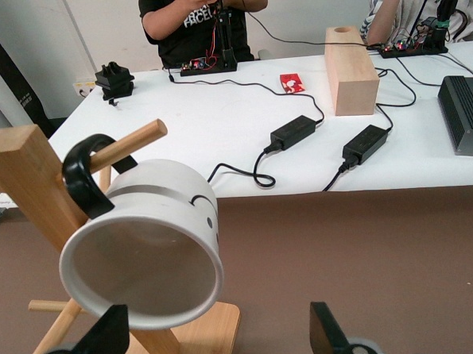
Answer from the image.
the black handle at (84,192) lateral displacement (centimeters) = 7 left
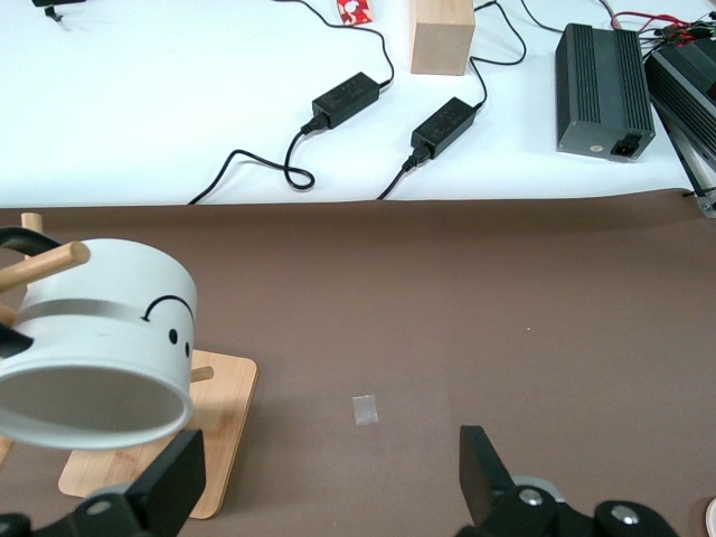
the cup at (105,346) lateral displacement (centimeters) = 11 left
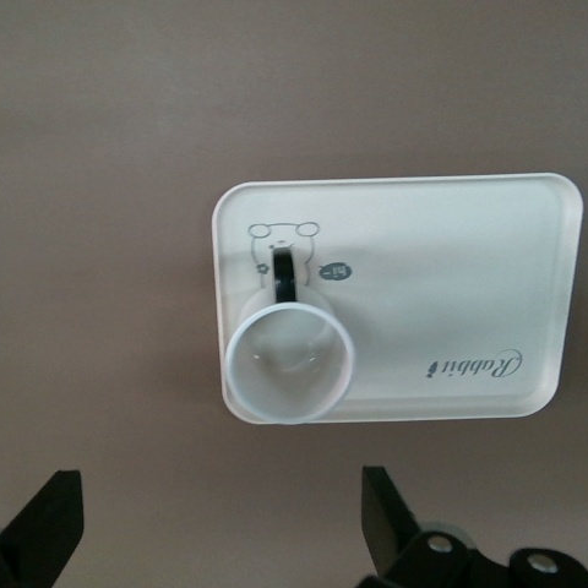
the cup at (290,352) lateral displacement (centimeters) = 4 right
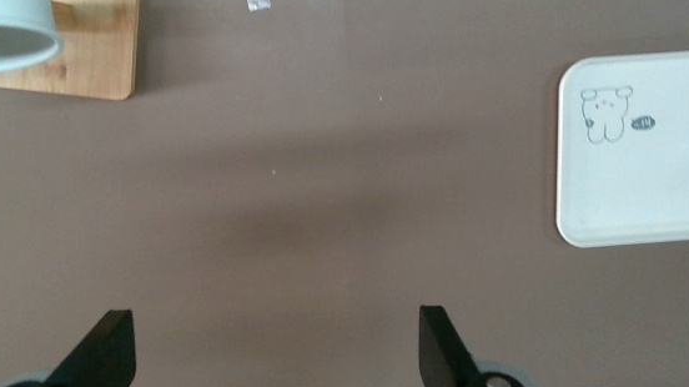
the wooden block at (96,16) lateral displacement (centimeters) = 22 left
